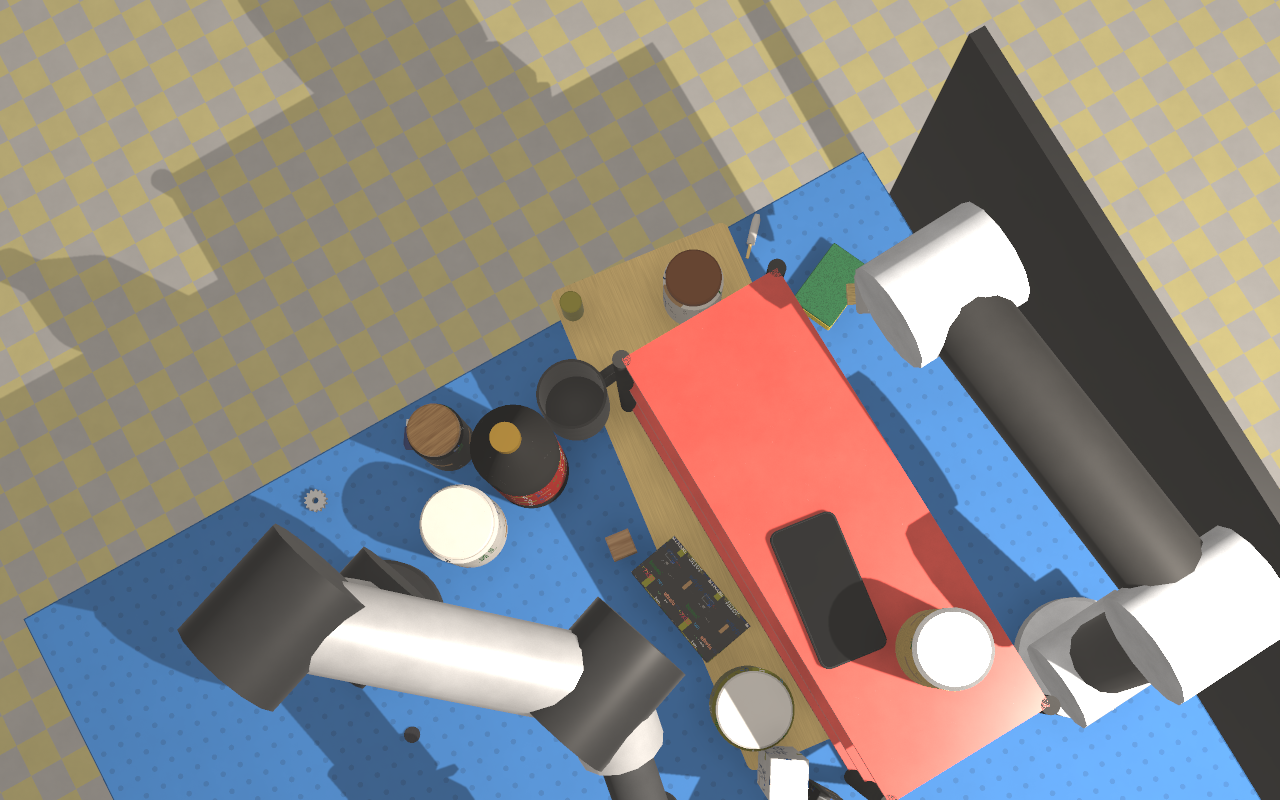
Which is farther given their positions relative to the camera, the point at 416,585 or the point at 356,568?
the point at 416,585

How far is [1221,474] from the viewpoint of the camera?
1.660m

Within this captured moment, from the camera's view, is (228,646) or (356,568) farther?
(356,568)

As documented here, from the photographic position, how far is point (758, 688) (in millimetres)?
1643

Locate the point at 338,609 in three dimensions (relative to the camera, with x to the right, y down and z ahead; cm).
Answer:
(-23.7, 16.5, 121.9)

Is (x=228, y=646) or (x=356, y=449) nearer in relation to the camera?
(x=228, y=646)

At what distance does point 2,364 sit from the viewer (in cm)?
247.3

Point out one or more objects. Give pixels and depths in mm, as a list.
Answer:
- jar (691, 284): 1732 mm
- box (783, 773): 1565 mm

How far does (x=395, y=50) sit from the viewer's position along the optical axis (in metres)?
2.543

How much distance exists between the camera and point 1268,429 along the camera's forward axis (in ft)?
7.953

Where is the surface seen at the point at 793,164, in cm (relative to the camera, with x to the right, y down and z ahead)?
(24.8, -38.0, 250.2)

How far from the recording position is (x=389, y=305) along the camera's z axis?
2478 mm

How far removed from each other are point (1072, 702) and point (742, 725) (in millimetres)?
349

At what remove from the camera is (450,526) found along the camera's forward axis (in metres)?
1.689

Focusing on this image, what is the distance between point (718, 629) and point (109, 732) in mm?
713

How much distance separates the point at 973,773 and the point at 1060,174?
0.678m

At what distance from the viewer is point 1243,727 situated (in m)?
2.038

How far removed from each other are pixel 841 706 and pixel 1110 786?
461 mm
